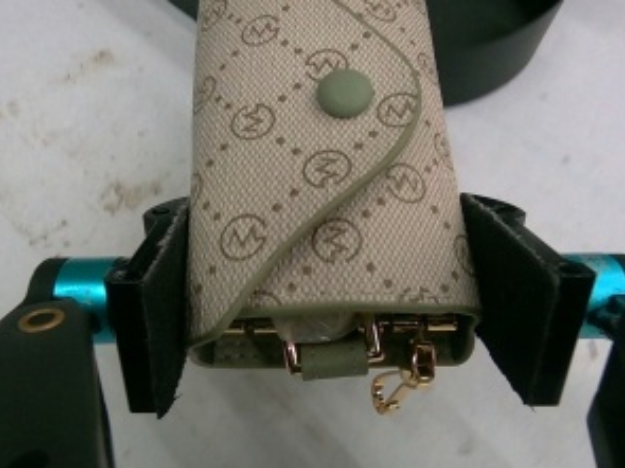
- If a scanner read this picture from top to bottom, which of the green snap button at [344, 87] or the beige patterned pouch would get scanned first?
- the green snap button
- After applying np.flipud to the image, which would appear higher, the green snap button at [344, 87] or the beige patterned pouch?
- the beige patterned pouch
